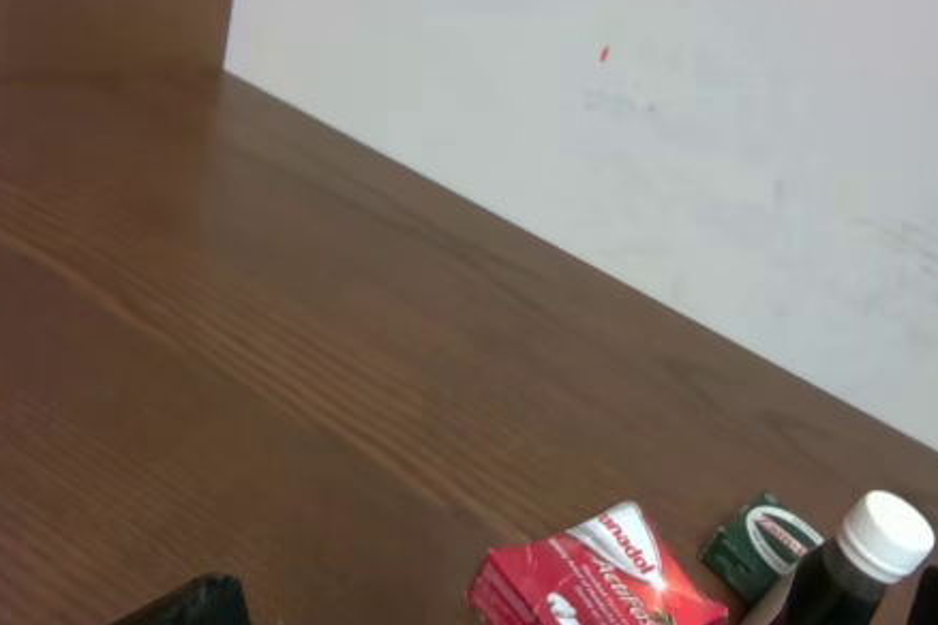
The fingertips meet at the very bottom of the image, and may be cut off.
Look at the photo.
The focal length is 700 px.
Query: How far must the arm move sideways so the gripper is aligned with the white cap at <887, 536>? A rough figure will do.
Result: right 0.12 m
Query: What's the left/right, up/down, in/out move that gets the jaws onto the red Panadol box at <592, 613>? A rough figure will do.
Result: right 0.01 m; down 0.13 m; forward 0.13 m
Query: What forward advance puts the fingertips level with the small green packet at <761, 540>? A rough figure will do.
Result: approximately 0.21 m
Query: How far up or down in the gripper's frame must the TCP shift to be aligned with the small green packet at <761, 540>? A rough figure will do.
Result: down 0.17 m
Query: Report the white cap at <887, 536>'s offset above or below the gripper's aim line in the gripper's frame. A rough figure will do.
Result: down 0.10 m
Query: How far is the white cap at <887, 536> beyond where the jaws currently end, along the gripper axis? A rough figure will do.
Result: approximately 0.13 m
